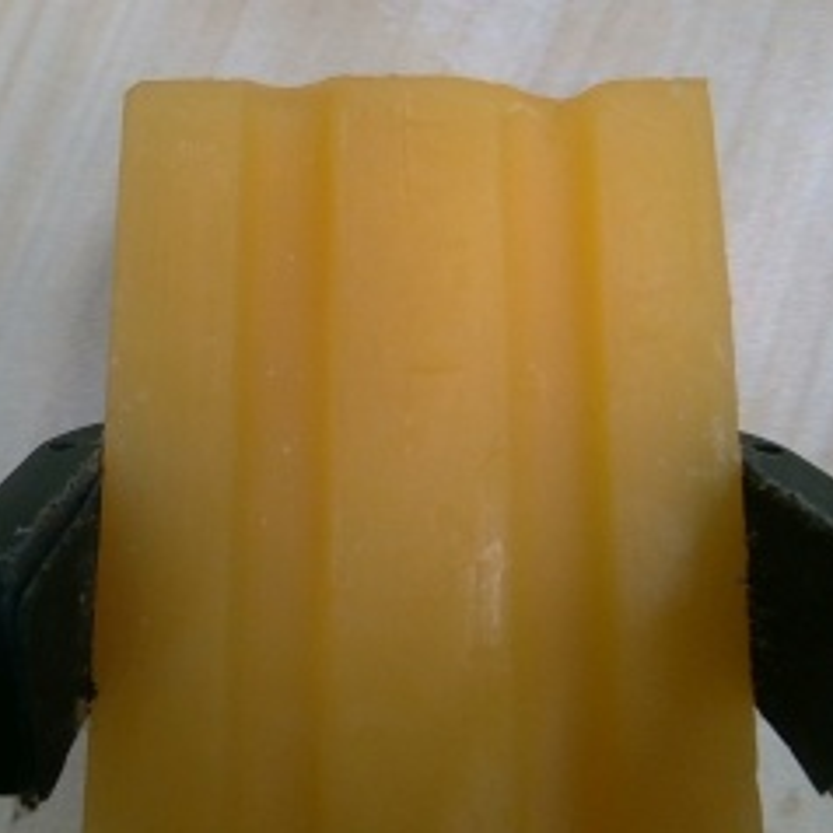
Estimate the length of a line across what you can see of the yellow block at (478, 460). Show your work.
Actual span ~ 6.5 cm
Endpoints: (106, 460), (736, 460)
Span in the image = 736 - 106 = 630 px
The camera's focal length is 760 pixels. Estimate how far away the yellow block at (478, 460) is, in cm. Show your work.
Distance from the camera = focal length * actual span / span in the image = 760 * 6.5 / 630 = 7.8 cm
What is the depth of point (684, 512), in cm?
7.6
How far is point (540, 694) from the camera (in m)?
0.074
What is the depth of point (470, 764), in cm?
7.2
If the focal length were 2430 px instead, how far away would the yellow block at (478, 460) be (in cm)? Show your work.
Distance from the camera = focal length * actual span / span in the image = 2430 * 6.5 / 630 = 25.1 cm
